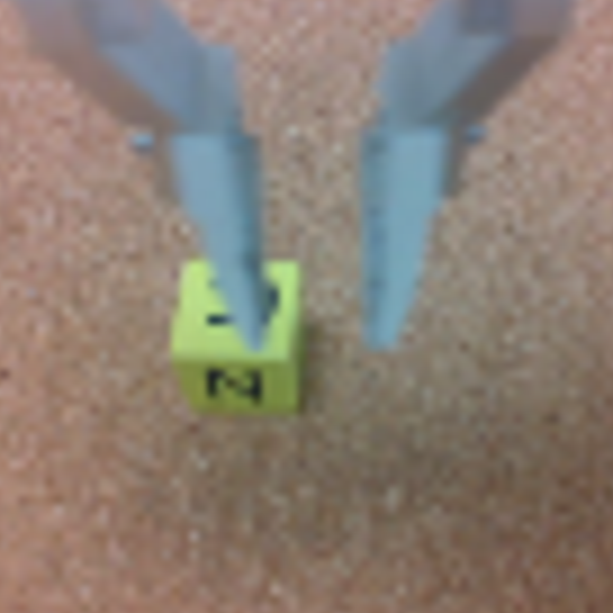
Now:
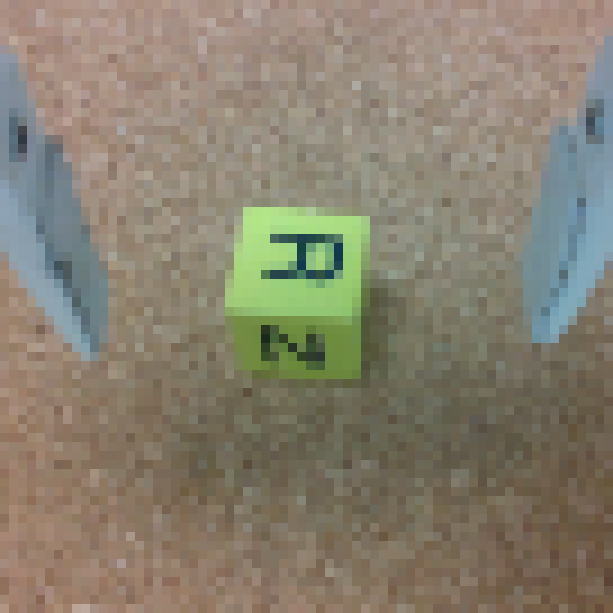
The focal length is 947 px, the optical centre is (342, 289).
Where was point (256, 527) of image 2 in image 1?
[207, 552]
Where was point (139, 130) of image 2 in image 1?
[85, 185]
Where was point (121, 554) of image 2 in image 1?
[82, 583]
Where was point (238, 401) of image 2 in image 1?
[188, 437]
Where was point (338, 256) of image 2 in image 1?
[273, 301]
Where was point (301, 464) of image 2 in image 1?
[247, 492]
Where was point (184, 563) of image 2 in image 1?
[141, 589]
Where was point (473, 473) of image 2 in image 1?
[402, 493]
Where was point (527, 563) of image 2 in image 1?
[453, 572]
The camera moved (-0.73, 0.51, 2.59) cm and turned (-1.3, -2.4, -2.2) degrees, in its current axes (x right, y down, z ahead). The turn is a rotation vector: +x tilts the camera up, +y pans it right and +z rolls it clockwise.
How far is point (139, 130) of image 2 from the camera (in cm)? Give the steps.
In image 1: (85, 185)
Lens distortion: small
Without the rotation = (85, 185) rotated by (1.3, 2.4, 2.2) degrees = (131, 155)
Disparity in y = 155 - 130 = 25 px
Pixels from centre = 155 - 289 = -134 px
Depth = (focal length × move down - pixels from centre × move ahead) / disparity = (947 × 0.51 - (-134) × 2.59) / 25 = (482.97 - (-347.06)) / 25 = 830.03 / 25 = 33.2 cm
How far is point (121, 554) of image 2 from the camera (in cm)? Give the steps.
In image 1: (82, 583)
Lens distortion: small
Without the rotation = (82, 583) rotated by (1.3, 2.4, 2.2) degrees = (115, 547)
Disparity in y = 547 - 554 = -7 px, too small to triangulate
Estimated depth ≈ 24.6 cm
